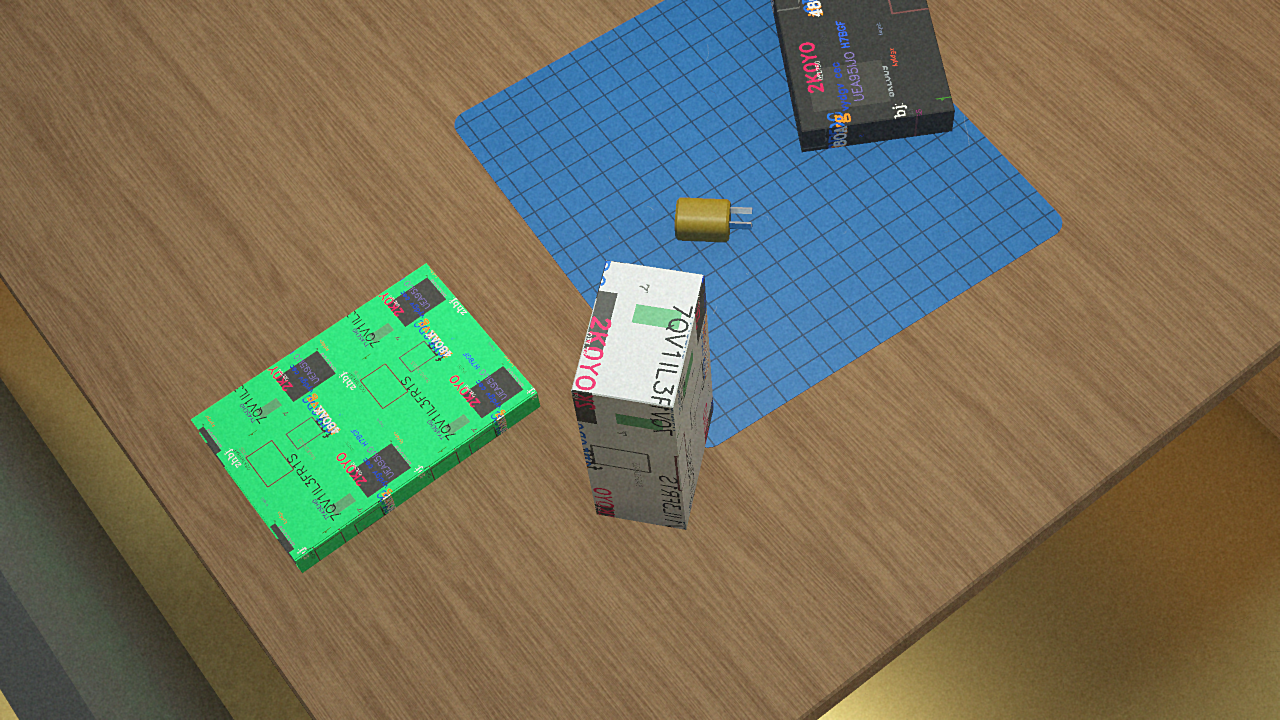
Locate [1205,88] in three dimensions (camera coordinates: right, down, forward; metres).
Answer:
(0.429, -0.206, 1.419)

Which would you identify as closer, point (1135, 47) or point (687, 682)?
point (687, 682)

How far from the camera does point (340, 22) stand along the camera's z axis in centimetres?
150.7

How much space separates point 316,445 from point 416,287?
140 millimetres

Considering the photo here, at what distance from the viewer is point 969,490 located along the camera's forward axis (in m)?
1.27

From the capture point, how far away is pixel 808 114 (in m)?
1.40

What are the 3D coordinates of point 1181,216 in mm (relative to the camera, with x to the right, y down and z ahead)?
(395, -105, 1365)

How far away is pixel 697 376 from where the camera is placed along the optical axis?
47.24 inches

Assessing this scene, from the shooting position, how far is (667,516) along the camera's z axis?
4.118 feet

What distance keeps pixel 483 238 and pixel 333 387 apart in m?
0.17

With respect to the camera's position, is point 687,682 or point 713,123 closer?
point 687,682

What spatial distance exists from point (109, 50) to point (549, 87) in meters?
0.36

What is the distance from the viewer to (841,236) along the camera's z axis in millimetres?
1375

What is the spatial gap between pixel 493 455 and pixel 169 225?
0.33 meters

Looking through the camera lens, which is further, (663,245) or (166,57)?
(166,57)

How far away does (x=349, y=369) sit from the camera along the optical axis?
1323 mm

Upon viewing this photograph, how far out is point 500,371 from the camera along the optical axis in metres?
1.31
